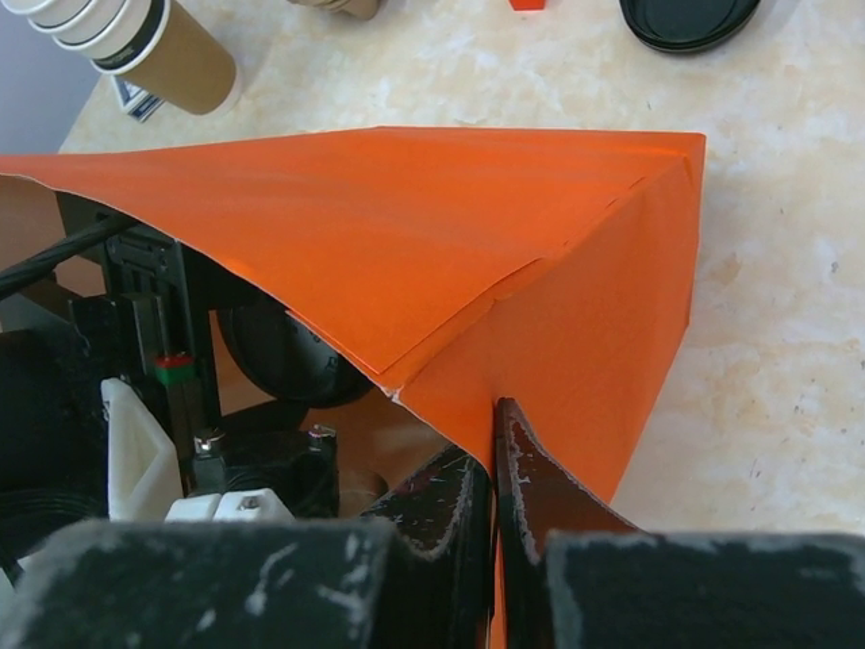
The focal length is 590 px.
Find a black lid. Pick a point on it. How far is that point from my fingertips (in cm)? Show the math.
Where the fingertips would meet: pixel (495, 409), depth ~ 14.9 cm
Black lid: pixel (680, 26), depth ~ 38.0 cm
Forward = object depth - fingertip depth = 38.0 - 14.9 = 23.1 cm
Right of the fingertips ~ 11.5 cm
Down from the fingertips ~ -21.8 cm
Straight-line distance = sqrt(forward**2 + right**2 + down**2) = sqrt(23.1**2 + 11.5**2 + (-21.8)**2) = 33.8 cm
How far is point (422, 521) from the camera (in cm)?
7.5
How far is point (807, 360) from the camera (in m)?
0.322
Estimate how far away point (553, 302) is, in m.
0.154
